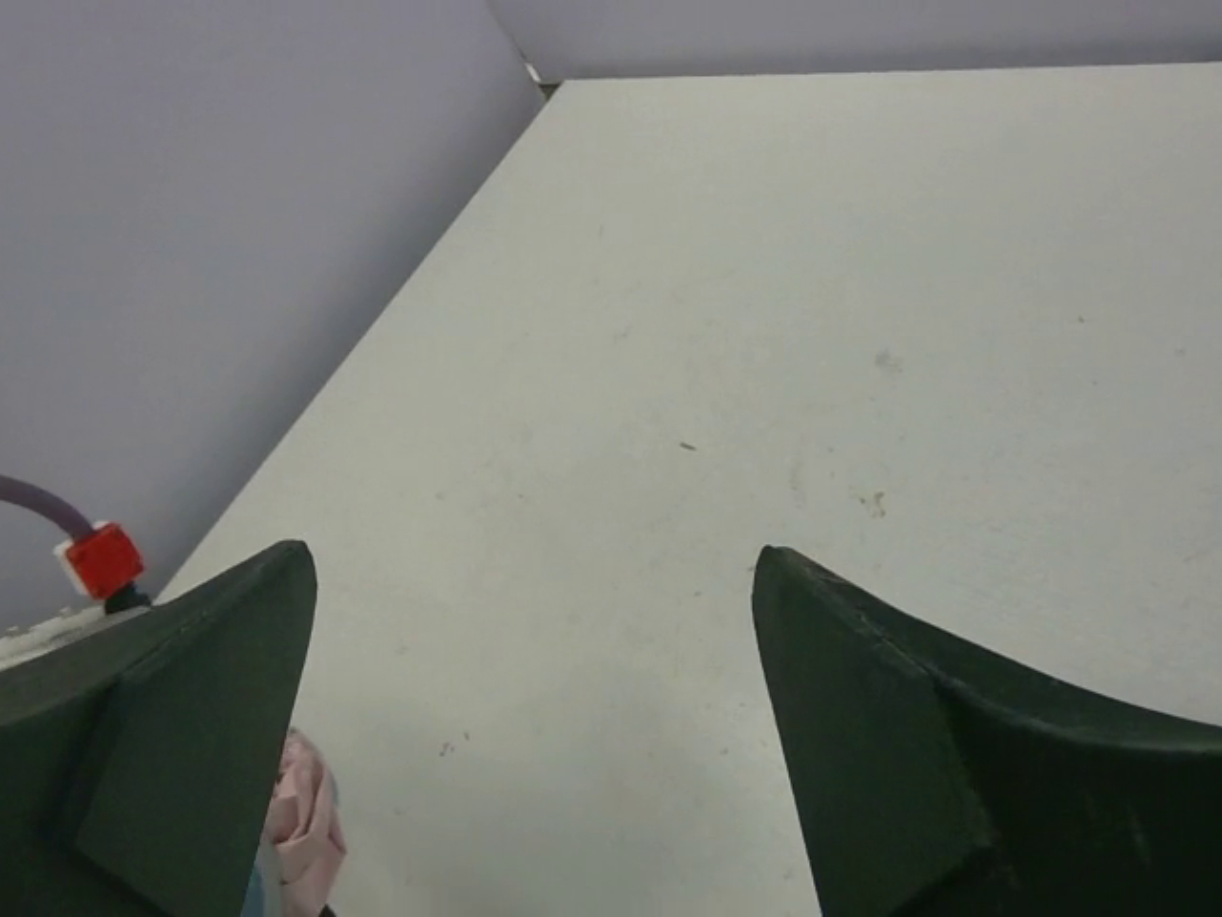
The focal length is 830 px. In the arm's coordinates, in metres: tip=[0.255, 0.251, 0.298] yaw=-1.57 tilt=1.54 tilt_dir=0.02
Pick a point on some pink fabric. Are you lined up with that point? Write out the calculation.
Pink fabric: pixel (300, 822)
Going straight down, the gripper lands at: (879, 872)
Gap right in the picture: about -0.112 m
Gap up in the picture: about -0.017 m, ignoring height (the point only appears above the landing spot because of the viewpoint)
Picture right, in the arm's axes = (cos(yaw), sin(yaw)) = (cos(-1.57), sin(-1.57)) = (0.001, -1.000)
Picture up, in the arm's axes = (-sin(yaw), cos(yaw)) = (1.000, 0.001)
Move = gap right * picture right + gap up * picture up = -0.112 * (0.001, -1.000) + (-0.017) * (1.000, 0.001) = (-0.017, 0.112) m
Goal = tip + move = (0.255, 0.251) + (-0.017, 0.112) = (0.238, 0.363) m
Distance to move = sqrt((-0.017)^2 + 0.112^2) = 0.113 m
Lined up (within 0.02 m)? 0.113 >= 0.02, so no
